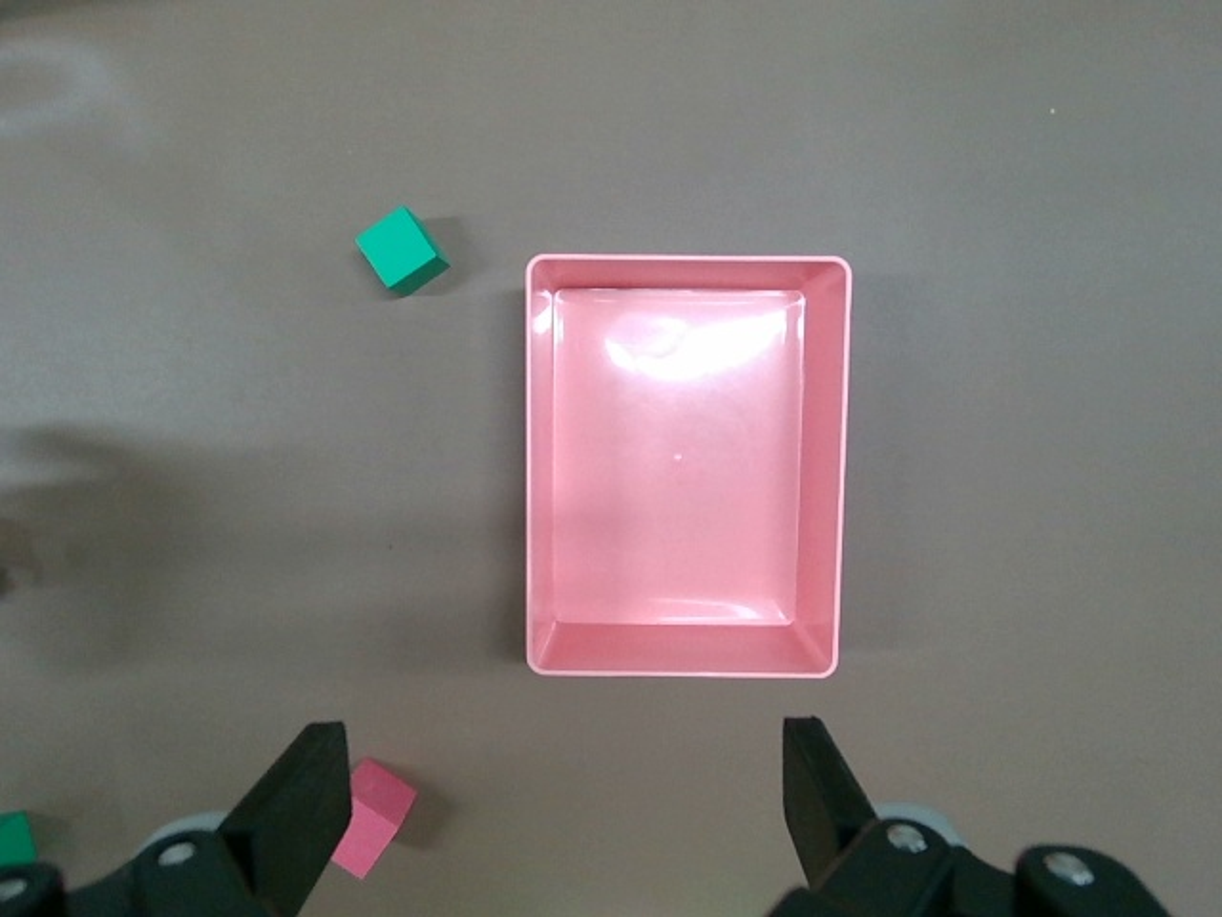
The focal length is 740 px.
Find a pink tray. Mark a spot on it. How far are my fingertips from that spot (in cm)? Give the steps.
Where the fingertips would meet: pixel (567, 730), depth: about 16.4 cm
Pink tray: pixel (690, 377), depth: about 64.5 cm
Forward = object depth - fingertip depth = 64.5 - 16.4 = 48.1 cm
Right of the fingertips: about 7.6 cm
Down from the fingertips: about -13.3 cm
Total distance = sqrt(forward^2 + right^2 + down^2) = sqrt(48.1^2 + 7.6^2 + (-13.3)^2) = 50.5 cm
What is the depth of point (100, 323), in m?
0.652
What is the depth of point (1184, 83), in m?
0.612
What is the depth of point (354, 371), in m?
0.652
